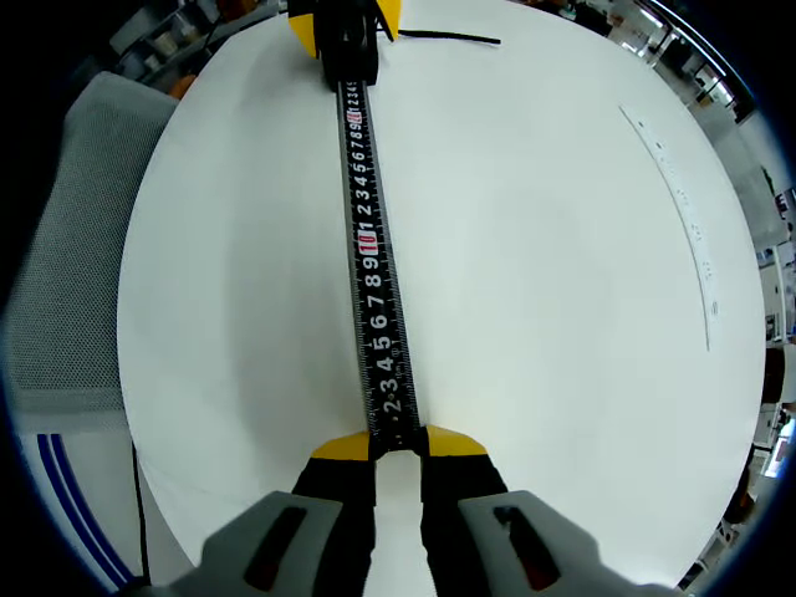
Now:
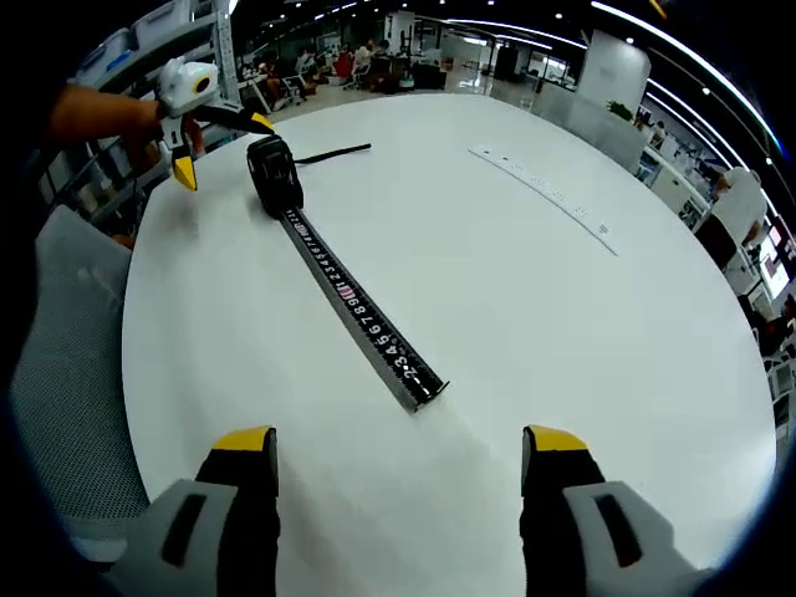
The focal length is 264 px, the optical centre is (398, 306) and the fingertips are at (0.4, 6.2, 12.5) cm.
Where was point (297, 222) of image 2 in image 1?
[356, 103]
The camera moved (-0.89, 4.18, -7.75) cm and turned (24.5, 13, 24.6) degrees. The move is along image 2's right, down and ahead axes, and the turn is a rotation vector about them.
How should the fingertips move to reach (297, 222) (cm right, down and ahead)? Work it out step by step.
Same point in image 1: (356, 103)
Lens distortion: too large to triangulate
Depth by eye ≈ 25.4 cm
Right of the camera ≈ -10.7 cm
Down from the camera ≈ -9.0 cm
Offset = (right, down, depth) - fingertips = (-10.7, -9.0, 25.4) - (0.4, 6.2, 12.5) = (-11.1, -15.2, 12.9) cm
Between the fingers? no
